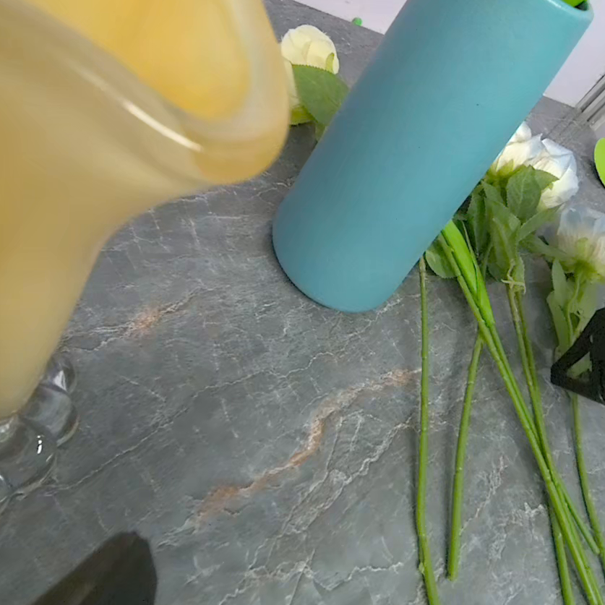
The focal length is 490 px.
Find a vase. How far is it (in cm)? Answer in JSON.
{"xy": [483, 36], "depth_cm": 20.7}
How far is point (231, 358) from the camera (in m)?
0.286
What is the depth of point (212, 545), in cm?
23.4
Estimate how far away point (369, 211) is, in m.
0.277
